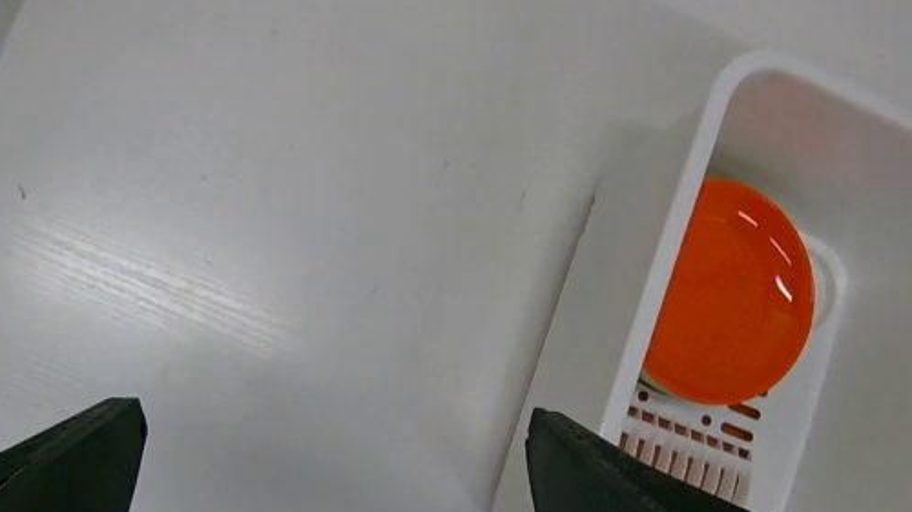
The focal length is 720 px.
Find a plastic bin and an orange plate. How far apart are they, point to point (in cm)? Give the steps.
Plastic bin: pixel (830, 456), depth: about 53.7 cm
Orange plate: pixel (734, 325), depth: about 49.3 cm
Offset across the image: about 13.9 cm
Depth offset = 53.7 - 49.3 = 4.4 cm
Distance = sqrt(offset across the image^2 + depth offset^2) = sqrt(13.9^2 + 4.4^2) = 14.6 cm
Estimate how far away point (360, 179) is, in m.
0.510
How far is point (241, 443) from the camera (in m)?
0.493
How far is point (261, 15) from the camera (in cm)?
49.7
